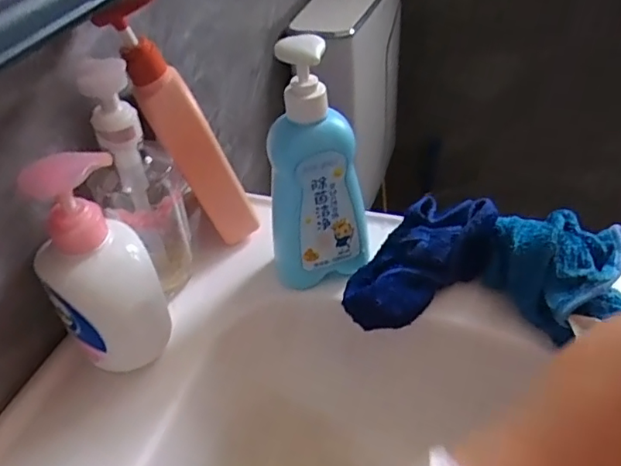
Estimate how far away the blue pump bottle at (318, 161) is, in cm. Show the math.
Endpoints: (295, 35), (321, 281)
Real span: about 19.6 cm
Apparent span = sqrt((321 - 295)^2 + (281 - 35)^2) = 247 px
Focal length: about 550 px
Depth = focal length * real span / apparent span = 550 * 19.6 / 247 = 43.6 cm
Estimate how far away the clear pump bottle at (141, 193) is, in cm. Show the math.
Endpoints: (79, 67), (187, 281)
Real span: about 19.1 cm
Apparent span = sqrt((187 - 79)^2 + (281 - 67)^2) = 240 px
Depth = focal length * real span / apparent span = 550 * 19.1 / 240 = 43.8 cm
